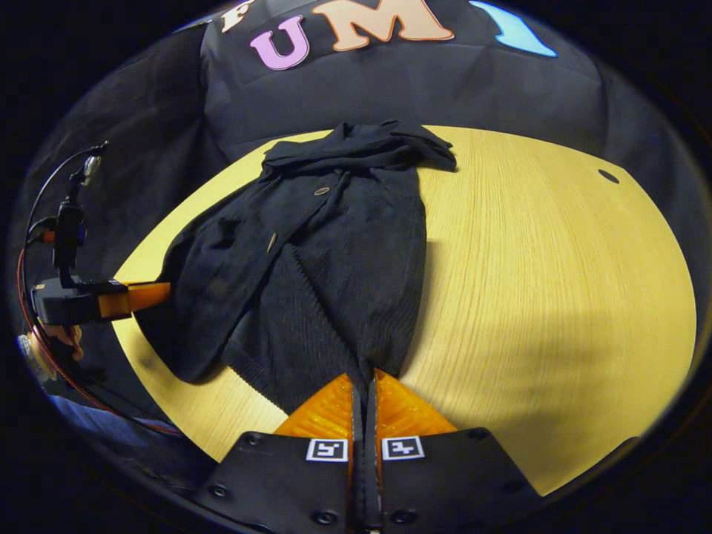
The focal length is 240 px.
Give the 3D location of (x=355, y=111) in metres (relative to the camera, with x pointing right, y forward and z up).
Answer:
(-0.001, 0.634, 0.566)

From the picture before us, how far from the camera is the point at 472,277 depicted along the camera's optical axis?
20.6 centimetres

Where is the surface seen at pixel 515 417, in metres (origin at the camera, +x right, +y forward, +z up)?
(0.114, 0.111, -0.116)

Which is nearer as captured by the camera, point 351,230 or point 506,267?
point 506,267

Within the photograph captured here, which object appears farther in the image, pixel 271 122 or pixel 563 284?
pixel 271 122

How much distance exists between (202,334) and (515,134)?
774 mm

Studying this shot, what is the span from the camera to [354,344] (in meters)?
0.17

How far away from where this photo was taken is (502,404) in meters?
0.12

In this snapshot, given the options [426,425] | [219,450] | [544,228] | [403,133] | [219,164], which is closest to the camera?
[426,425]

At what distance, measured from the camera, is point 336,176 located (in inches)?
13.08

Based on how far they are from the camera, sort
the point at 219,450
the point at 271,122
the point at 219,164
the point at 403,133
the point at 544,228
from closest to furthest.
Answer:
the point at 219,450 < the point at 544,228 < the point at 403,133 < the point at 271,122 < the point at 219,164

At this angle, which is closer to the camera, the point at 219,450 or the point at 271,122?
the point at 219,450

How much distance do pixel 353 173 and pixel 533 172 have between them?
1.027ft

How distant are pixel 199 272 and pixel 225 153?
3.475 ft

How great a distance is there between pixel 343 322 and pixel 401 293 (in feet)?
0.17

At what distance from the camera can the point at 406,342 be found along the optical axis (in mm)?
164

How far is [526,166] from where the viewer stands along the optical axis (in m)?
0.33

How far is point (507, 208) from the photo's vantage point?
263 mm

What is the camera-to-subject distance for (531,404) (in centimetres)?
11.4

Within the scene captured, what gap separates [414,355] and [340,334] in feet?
0.19

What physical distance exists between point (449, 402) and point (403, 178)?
0.981 feet

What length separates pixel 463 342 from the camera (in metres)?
0.17

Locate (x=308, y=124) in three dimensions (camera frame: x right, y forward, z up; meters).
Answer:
(-0.167, 0.737, 0.593)
